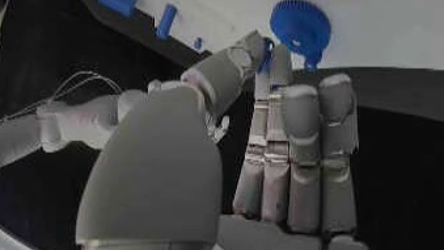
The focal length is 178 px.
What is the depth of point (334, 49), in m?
0.172
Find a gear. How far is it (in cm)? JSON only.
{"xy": [298, 29], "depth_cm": 14.4}
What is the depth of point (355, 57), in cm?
16.2
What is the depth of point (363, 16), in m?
0.111
